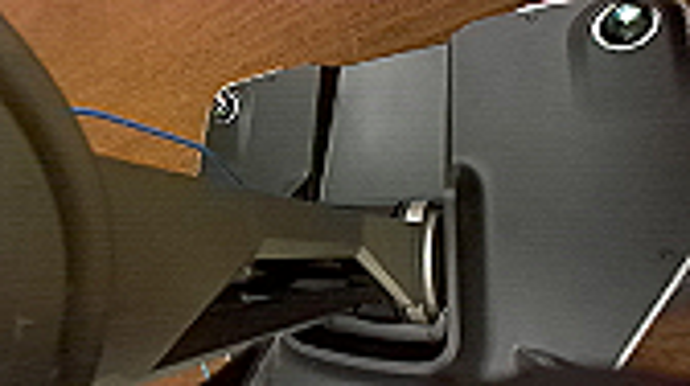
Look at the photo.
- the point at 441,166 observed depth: 18 inches
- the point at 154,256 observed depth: 5 inches
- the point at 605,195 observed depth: 14 inches
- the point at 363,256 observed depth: 11 inches
